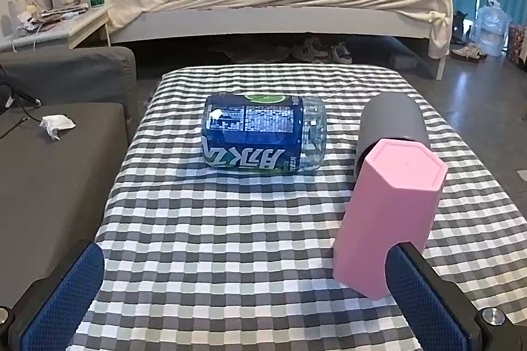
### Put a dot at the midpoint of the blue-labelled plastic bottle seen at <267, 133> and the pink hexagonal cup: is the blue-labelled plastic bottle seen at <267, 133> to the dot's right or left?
left

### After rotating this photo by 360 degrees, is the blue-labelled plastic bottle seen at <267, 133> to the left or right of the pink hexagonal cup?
left

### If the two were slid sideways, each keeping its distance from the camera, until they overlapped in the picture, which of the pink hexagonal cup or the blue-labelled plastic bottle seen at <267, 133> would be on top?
the pink hexagonal cup

